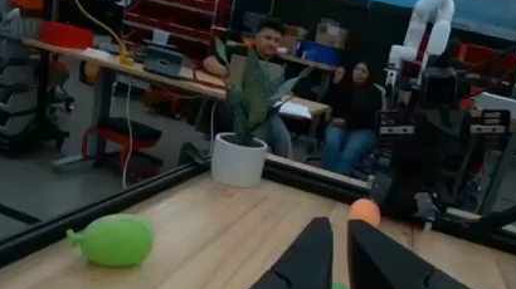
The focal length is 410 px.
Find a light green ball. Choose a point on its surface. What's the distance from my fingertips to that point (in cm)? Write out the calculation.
Where the fingertips would meet: pixel (341, 242), depth ≈ 11.0 cm
Light green ball: pixel (115, 241), depth ≈ 40.8 cm
Forward = object depth - fingertip depth = 40.8 - 11.0 = 29.8 cm
Right of the fingertips ≈ -19.9 cm
Down from the fingertips ≈ 5.2 cm
Straight-line distance = √(forward² + right² + down²) = √(29.8² + (-19.9)² + 5.2²) = 36.2 cm
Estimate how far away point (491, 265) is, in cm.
64.9
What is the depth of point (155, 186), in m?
0.61
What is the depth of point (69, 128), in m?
3.29
